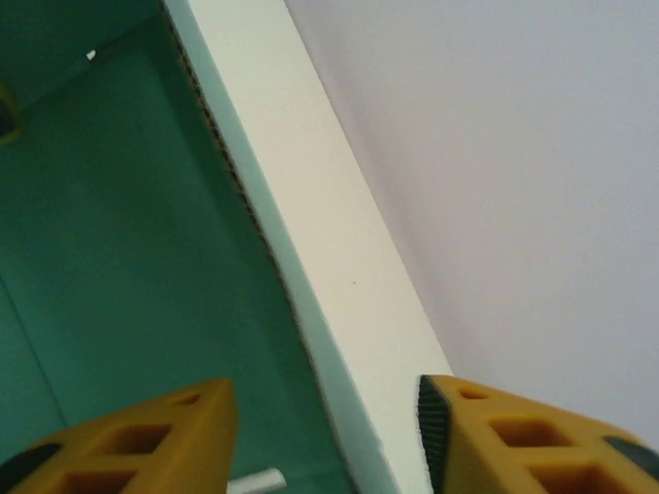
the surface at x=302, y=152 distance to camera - 0.320 meters.
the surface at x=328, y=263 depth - 0.315 meters.
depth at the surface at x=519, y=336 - 0.477 meters.
